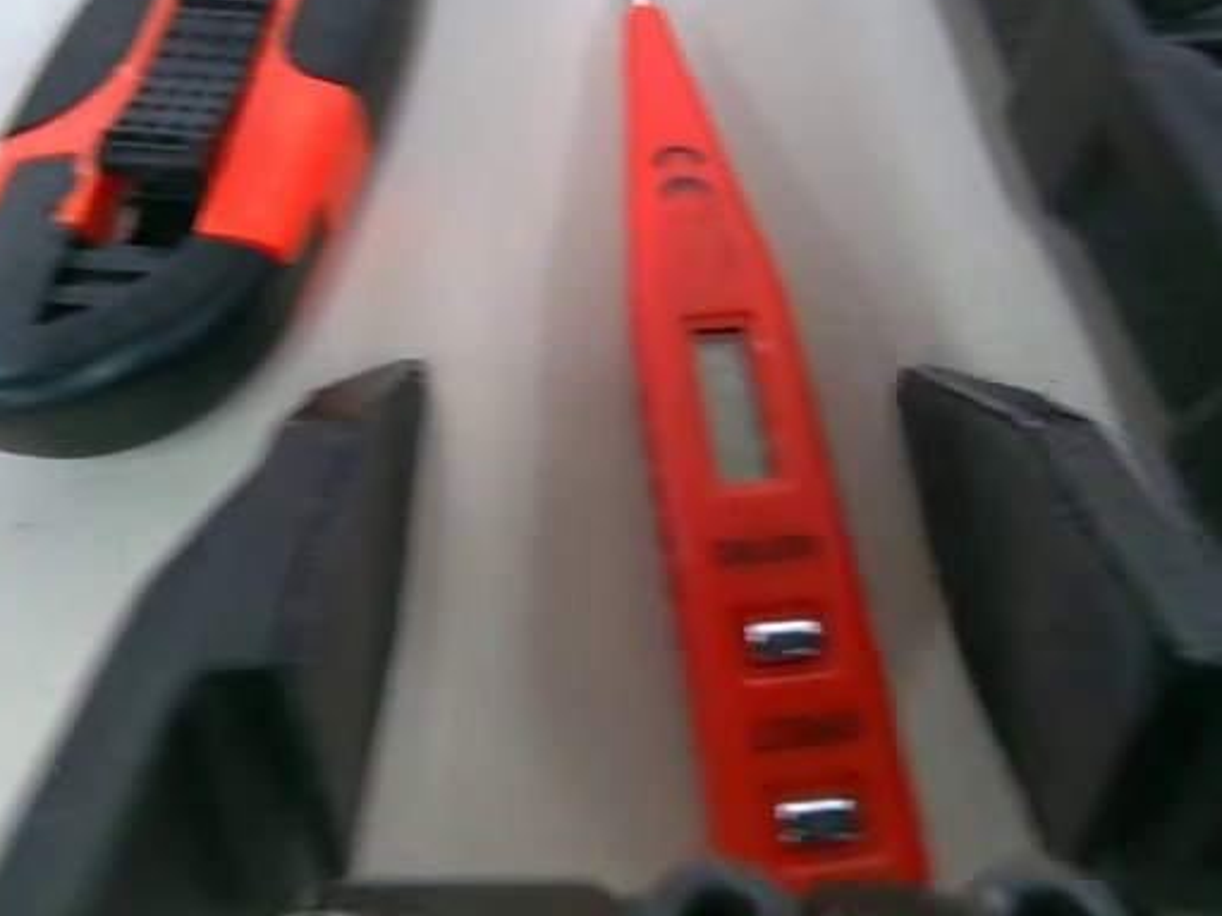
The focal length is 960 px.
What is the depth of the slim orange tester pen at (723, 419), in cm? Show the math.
Real size ~ 1.6 cm
Endpoints: (647, 436), (811, 400)
Apparent size = sqrt((811 - 647)**2 + (436 - 400)**2) = 168 px
Depth = focal length * real size / apparent size = 960 * 1.6 / 168 = 9.1 cm
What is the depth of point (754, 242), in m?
0.100
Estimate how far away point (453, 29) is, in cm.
12.2
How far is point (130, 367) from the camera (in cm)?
8.6
